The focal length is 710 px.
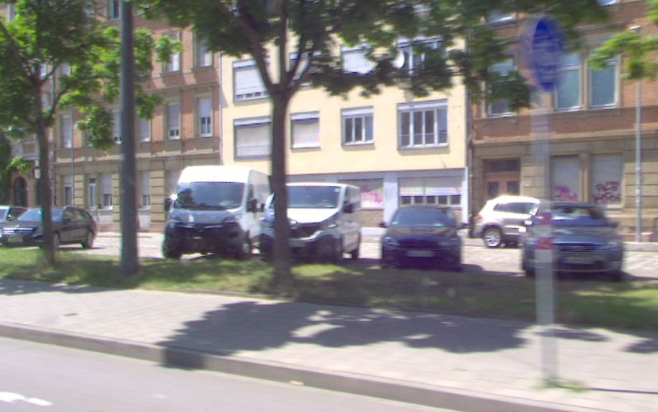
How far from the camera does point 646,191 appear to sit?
2376 cm

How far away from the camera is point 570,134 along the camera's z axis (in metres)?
25.4

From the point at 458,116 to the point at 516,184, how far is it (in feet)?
11.6

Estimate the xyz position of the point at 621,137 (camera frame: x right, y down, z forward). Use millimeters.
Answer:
(10383, -2341, 24224)

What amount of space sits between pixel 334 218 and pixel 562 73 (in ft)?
34.8

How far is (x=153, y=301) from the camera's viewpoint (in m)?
11.3

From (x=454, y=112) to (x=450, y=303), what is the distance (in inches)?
771

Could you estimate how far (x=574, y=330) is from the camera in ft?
25.5

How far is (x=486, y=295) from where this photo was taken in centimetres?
1046

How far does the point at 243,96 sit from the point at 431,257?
23.7 metres

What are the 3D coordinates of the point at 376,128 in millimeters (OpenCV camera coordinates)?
(2092, -3201, 30666)

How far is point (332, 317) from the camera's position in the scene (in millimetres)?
9401

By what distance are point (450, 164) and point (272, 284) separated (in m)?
18.0

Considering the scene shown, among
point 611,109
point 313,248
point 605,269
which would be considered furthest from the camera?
point 611,109

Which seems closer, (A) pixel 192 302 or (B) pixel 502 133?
(A) pixel 192 302

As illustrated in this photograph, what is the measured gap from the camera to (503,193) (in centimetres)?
2744

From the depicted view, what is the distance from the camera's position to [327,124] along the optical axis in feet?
106

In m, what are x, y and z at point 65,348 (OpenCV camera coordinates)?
(-3.18, 1.68, 9.01)

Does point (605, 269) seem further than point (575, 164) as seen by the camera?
No

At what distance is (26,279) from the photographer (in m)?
15.2

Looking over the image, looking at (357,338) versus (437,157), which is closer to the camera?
(357,338)

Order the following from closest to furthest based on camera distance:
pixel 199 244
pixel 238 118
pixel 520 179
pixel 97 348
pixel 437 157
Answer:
1. pixel 97 348
2. pixel 199 244
3. pixel 520 179
4. pixel 437 157
5. pixel 238 118

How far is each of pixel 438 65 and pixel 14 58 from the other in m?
9.43
